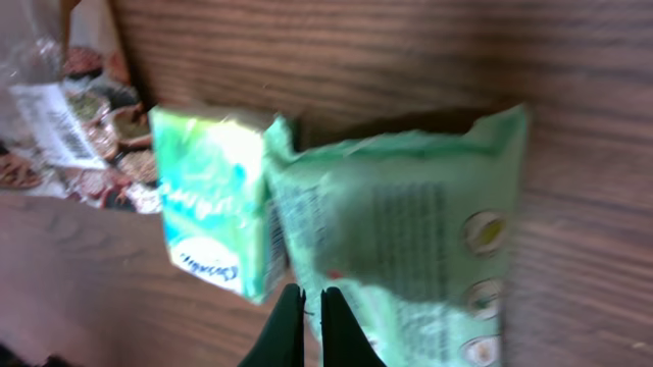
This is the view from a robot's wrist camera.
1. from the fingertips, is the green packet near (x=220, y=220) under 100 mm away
Yes.
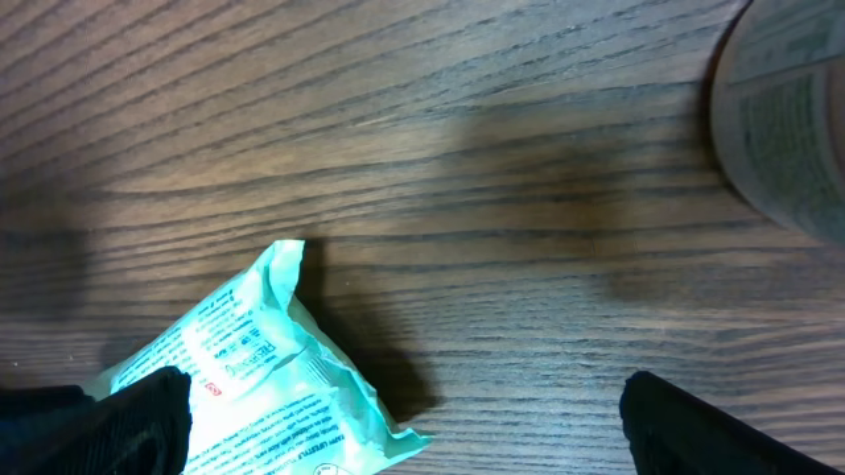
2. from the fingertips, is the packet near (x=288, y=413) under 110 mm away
Yes.
